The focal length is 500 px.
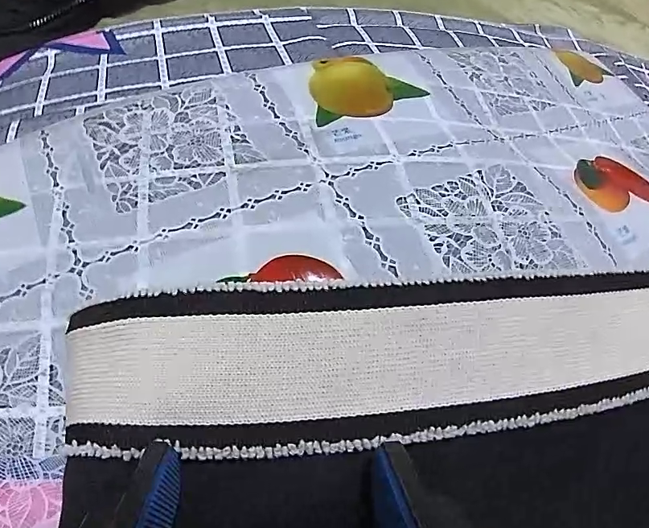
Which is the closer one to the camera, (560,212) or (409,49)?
(560,212)

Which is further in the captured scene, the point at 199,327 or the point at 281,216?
the point at 281,216

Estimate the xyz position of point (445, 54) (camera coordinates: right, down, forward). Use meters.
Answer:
(0.094, -0.161, 0.348)

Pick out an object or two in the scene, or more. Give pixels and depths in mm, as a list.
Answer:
- wide cream waistband (404, 358): 121 mm

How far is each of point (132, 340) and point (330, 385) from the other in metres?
0.05

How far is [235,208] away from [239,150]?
0.138 ft

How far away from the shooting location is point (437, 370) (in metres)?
0.12

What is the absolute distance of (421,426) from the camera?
0.383 ft

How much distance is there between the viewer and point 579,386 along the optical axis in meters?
0.12

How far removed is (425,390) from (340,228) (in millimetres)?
115

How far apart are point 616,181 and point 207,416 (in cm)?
29.5

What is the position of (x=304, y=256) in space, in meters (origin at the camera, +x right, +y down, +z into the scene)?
(-0.008, -0.003, 0.210)

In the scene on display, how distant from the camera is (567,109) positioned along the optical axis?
33.4 cm

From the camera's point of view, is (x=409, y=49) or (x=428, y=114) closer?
(x=428, y=114)

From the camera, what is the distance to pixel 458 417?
0.12 m

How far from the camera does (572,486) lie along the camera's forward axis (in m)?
0.11

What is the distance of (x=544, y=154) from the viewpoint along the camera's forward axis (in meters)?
0.28

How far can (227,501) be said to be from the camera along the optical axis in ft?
0.34
